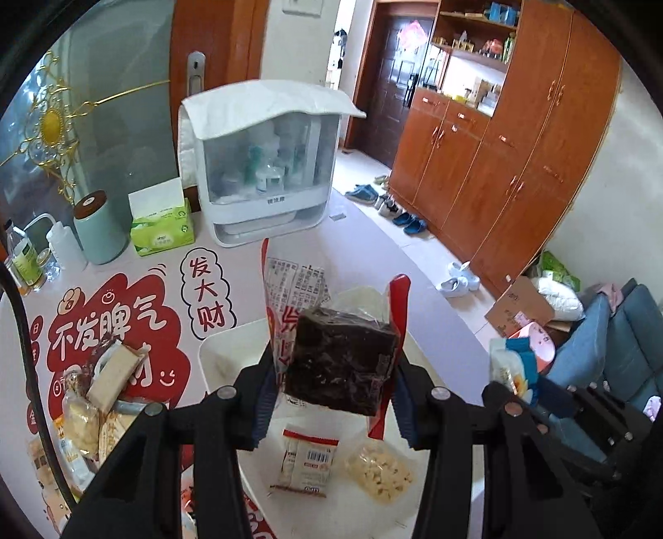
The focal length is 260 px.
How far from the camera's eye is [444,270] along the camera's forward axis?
5.421 ft

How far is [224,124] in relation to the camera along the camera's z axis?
0.283 metres

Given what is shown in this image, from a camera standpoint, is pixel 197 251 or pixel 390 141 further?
pixel 390 141

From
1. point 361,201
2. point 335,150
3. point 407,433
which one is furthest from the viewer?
point 361,201

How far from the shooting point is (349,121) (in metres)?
2.705

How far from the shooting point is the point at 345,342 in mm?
92

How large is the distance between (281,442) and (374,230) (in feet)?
1.563

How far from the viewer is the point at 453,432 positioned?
57mm

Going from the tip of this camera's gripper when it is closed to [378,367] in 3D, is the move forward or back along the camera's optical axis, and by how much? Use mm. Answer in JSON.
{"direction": "back", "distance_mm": 39}

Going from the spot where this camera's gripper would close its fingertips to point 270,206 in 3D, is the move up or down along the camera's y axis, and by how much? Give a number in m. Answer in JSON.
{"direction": "up", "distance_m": 0.166}

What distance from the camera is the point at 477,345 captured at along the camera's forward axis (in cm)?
40.8

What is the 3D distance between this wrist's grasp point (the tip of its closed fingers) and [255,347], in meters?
0.214

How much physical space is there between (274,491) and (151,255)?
0.477 metres

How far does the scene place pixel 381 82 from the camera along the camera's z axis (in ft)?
7.345

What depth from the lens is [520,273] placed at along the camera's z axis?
4.299 feet

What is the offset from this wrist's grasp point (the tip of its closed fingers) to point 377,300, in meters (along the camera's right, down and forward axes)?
(0.065, -0.008, 0.211)

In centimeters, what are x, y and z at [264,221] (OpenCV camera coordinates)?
(-12.8, -11.6, 47.5)

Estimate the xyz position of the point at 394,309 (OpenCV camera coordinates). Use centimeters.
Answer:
(2.6, 1.2, 9.9)

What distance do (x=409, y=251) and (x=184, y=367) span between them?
164.4 cm

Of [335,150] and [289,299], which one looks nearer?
[289,299]

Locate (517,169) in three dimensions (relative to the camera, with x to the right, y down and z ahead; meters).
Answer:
(1.127, -0.667, 1.112)

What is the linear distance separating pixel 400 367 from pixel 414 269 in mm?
450

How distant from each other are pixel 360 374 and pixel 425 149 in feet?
6.584

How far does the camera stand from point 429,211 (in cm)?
185.3

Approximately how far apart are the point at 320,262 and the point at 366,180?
211.3cm

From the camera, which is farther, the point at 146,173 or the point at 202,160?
the point at 146,173

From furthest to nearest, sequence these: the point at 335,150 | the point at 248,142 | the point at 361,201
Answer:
the point at 361,201 > the point at 335,150 > the point at 248,142
